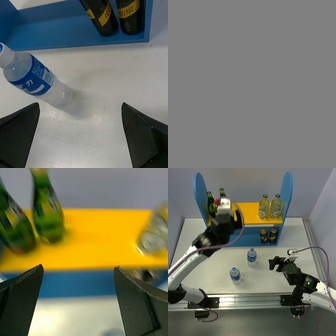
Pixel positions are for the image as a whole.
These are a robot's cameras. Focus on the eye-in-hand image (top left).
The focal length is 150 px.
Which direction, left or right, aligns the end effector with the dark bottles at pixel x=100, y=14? right
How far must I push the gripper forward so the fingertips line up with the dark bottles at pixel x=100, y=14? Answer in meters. 0.258 metres
